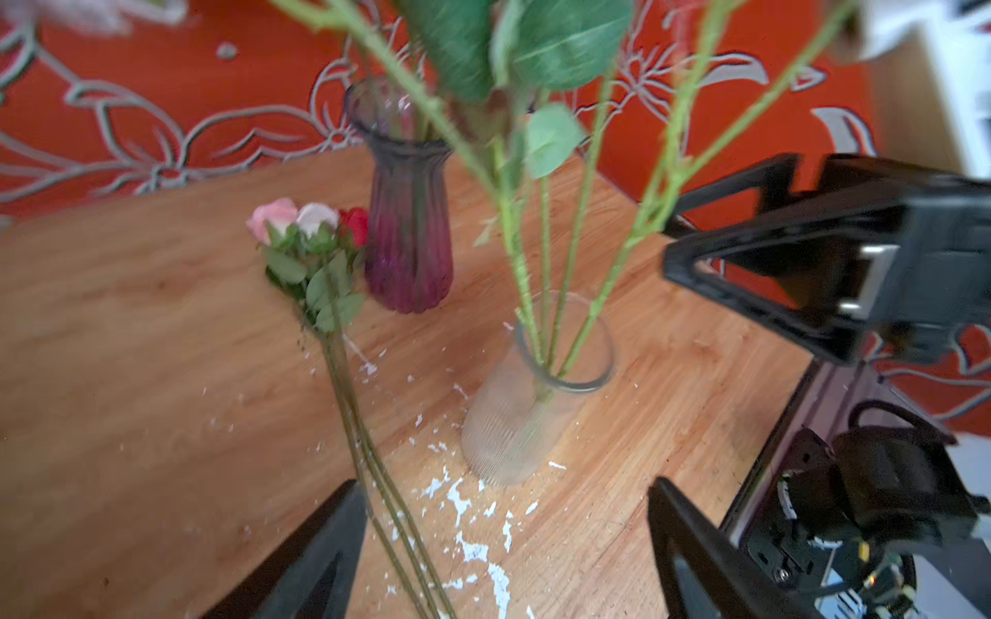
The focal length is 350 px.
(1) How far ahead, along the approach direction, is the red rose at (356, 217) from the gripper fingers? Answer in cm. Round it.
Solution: 37 cm more.
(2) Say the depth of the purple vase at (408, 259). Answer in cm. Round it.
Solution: 36 cm from the camera.
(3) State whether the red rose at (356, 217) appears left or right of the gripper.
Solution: For the red rose at (356, 217), it's left.
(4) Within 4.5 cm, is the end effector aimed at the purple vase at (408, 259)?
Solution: no
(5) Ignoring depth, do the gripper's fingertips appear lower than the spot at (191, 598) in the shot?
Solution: No.
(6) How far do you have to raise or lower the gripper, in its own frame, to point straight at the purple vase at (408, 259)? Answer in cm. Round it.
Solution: Move 4 cm down.
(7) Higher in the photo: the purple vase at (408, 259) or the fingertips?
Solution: In the photo, the purple vase at (408, 259) appears higher than the fingertips.
